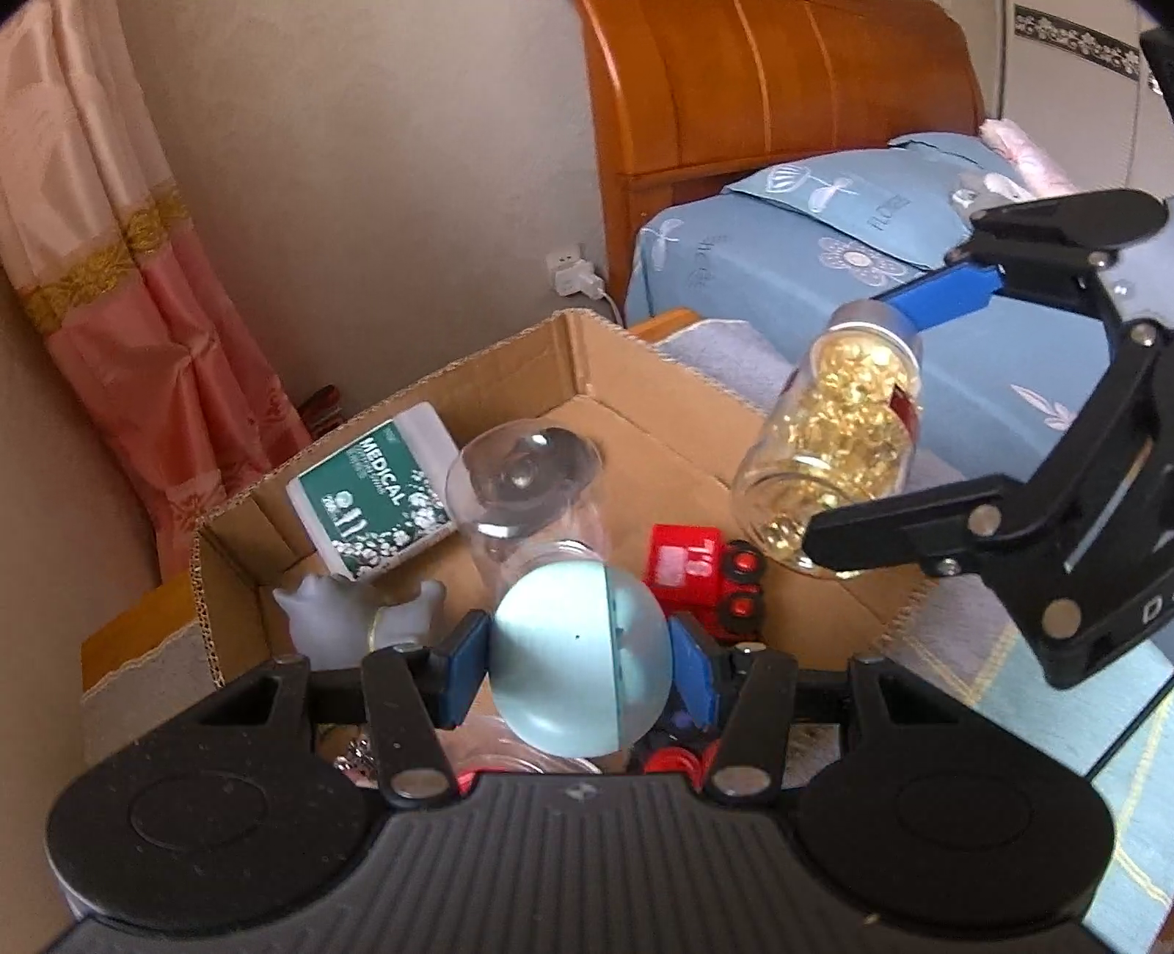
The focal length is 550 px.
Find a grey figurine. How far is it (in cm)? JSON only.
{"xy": [340, 621], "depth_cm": 19.9}
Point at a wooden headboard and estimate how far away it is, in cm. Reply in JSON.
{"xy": [703, 91], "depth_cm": 77.8}
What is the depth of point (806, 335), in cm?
68.0
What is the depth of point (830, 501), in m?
0.13
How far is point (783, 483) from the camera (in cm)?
12.9
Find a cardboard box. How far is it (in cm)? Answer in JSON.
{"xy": [670, 435], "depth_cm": 29.7}
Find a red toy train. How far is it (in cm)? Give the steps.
Position in the image: (706, 577)
Opposite edges: (646, 572), (762, 591)
Size in pixels = sqrt((762 - 646)^2 + (591 - 572)^2) = 118 px
Physical size ≈ 4.7 cm
Depth = focal length * physical size / size in pixels = 550 * 4.7 / 118 = 21.9 cm
